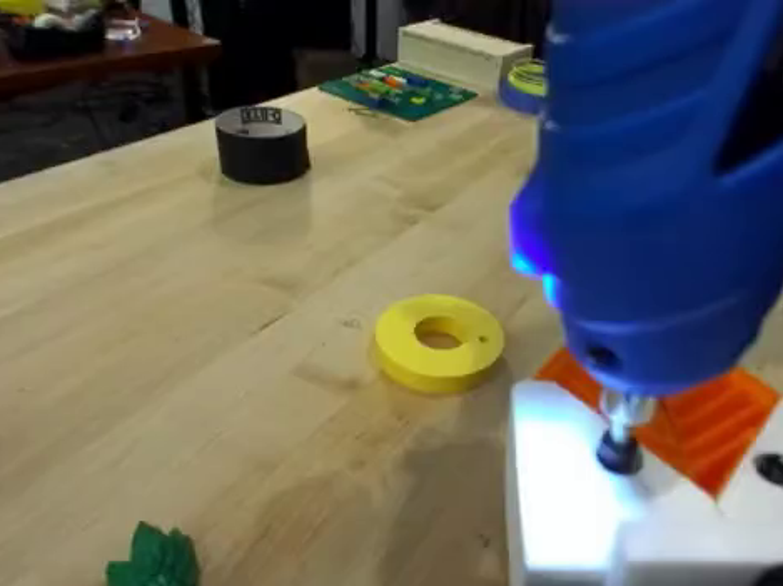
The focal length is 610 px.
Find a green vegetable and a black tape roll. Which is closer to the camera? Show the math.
Green vegetable: at (154, 565), depth ≈ 25.8 cm
Black tape roll: at (264, 142), depth ≈ 57.0 cm
Compare the depths: 25.8 < 57.0
Closer to the camera: green vegetable
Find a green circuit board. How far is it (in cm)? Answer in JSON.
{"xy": [393, 89], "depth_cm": 86.2}
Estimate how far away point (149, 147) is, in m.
0.627
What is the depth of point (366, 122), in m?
0.760
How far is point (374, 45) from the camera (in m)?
2.721
